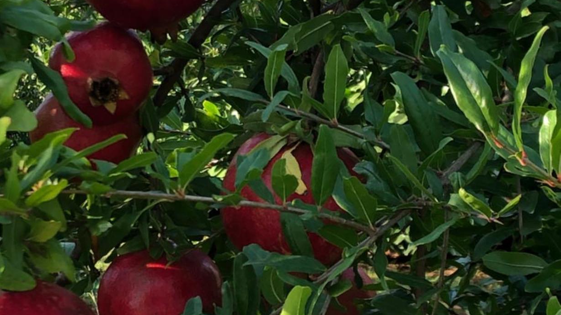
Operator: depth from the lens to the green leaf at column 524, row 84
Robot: Roughly 27.3 inches.
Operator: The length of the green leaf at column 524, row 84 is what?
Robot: Roughly 2.3 inches.
